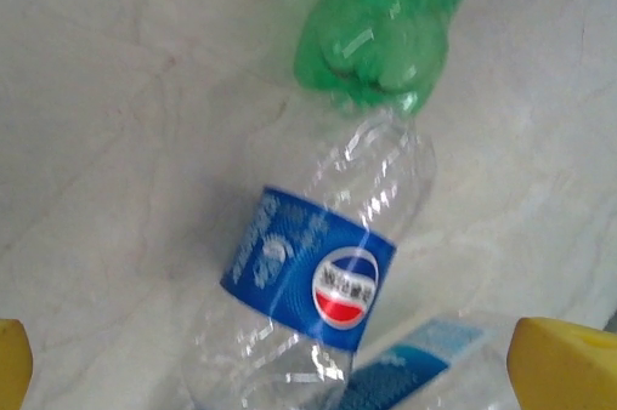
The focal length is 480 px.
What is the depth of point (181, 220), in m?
0.197
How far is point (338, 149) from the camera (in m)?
0.171
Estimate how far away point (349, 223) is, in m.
0.159
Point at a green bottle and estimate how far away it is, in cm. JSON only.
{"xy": [373, 45], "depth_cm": 18.5}
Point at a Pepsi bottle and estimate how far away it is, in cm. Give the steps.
Location: (276, 336)
Edges: (229, 265), (371, 309)
Span in pixels = √((371 - 229)² + (309 - 265)²) = 149 px
Physical span ≈ 5.2 cm
Distance from the camera = focal length · physical span / span in pixels = 480 · 5.2 / 149 = 16.8 cm
